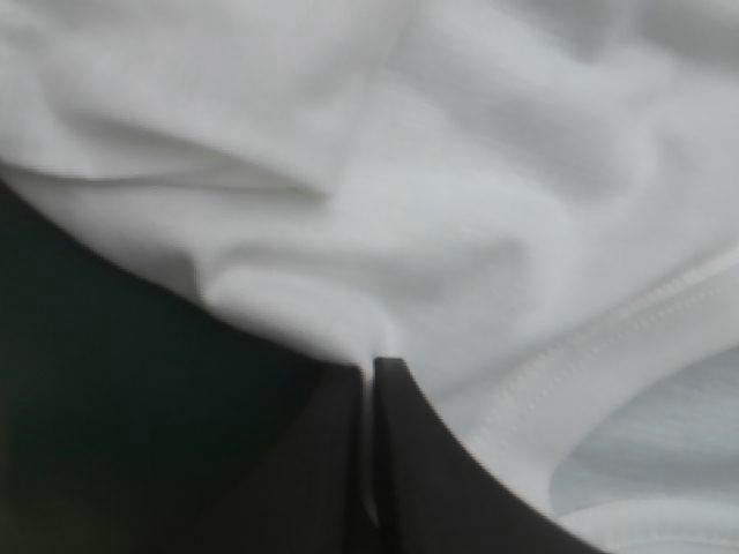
Prompt: Report the depth value at pixel (412, 285). [cm]
Response: 12.4 cm

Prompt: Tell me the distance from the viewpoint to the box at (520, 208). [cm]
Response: No box in this image

Prompt: Give the pixel coordinates of the T-shirt.
Response: (462, 174)

Prompt: What distance separates pixel (666, 50) from the camera (cm)?
Response: 13.8 cm

